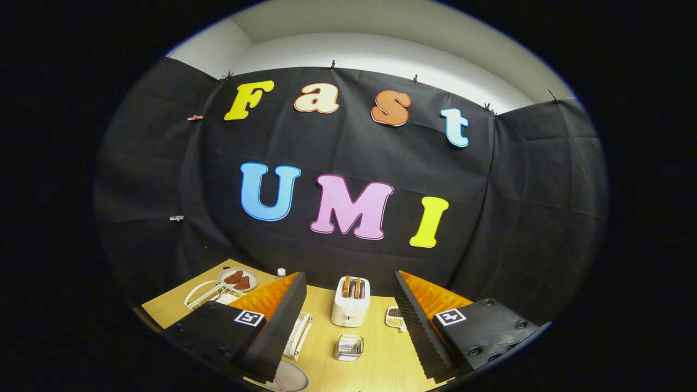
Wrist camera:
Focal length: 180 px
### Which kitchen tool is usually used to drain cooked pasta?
A colander

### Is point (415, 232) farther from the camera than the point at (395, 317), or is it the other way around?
That would be point (415, 232).

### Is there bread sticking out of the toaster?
Yes, there is.

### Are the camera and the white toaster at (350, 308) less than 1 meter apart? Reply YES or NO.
YES

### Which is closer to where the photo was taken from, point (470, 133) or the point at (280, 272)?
I'd say the point at (280, 272).

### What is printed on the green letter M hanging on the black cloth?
The letter M on the cloth is pinkish purple, not green, and no printing can be made out on it.

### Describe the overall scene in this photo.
A fisheye view looks over a light wooden table with a toaster, dishes and other small items on it. Behind it hangs a black cloth decorated with large colourful letters spelling "Fast UMI". Two dark gripper fingers with orange parts and square markers reach in from the lower edge.

